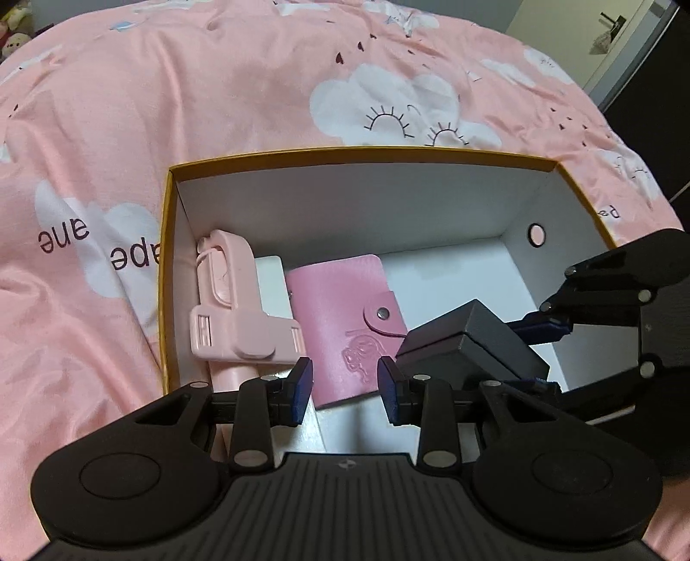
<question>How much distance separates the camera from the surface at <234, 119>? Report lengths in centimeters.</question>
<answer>23.7 cm.</answer>
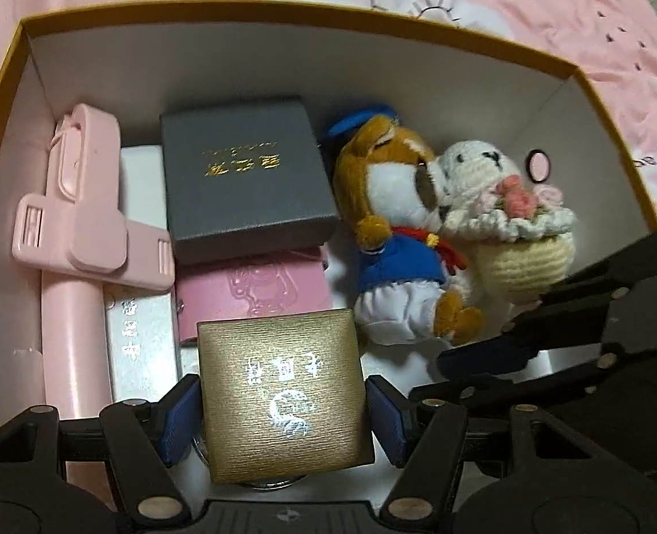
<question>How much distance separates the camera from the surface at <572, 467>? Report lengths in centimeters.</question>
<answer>6.4 cm.</answer>
